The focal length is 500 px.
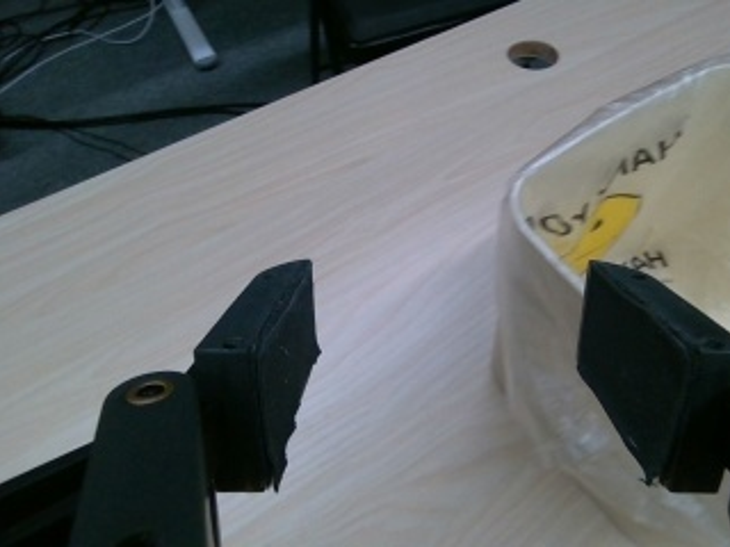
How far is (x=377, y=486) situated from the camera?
265 mm

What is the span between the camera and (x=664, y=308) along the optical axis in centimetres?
7.7

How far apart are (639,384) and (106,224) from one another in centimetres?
40.3

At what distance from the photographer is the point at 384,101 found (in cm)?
44.9

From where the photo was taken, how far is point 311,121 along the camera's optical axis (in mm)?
442

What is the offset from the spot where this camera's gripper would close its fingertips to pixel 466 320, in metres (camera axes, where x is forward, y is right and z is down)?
(0.202, 0.046, 0.023)

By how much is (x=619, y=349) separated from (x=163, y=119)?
5.483 feet

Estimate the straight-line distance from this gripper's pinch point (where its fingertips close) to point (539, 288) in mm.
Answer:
74

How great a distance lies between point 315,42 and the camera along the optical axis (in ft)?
3.606

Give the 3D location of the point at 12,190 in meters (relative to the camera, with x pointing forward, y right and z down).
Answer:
(1.438, -0.960, -0.228)

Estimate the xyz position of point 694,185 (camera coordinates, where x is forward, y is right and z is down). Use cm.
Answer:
(25.4, 18.0, -4.8)

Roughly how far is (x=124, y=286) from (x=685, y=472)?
0.362 metres

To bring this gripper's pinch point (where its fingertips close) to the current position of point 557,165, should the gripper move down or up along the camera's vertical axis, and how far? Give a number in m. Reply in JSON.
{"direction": "up", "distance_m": 0.050}

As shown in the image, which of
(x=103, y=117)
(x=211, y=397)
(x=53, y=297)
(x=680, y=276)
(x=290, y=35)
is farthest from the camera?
(x=290, y=35)

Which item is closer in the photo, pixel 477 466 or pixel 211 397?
pixel 211 397

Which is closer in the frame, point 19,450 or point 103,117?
point 19,450

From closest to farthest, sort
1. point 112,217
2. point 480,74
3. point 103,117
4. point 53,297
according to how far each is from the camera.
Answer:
1. point 53,297
2. point 112,217
3. point 480,74
4. point 103,117

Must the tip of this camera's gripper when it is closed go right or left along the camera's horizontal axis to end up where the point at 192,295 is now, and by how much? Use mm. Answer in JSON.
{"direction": "left", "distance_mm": 136}

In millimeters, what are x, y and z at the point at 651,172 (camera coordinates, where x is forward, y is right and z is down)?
(238, 145, -51)

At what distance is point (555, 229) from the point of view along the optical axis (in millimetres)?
210

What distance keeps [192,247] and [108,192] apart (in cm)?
10.2

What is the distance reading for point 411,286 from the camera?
33.4 centimetres

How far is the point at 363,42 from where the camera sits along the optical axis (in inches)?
36.52

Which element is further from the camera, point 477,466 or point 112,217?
point 112,217

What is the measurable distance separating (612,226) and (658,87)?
0.280 ft

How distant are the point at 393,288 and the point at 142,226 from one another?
0.201m

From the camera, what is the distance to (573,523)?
24.3cm
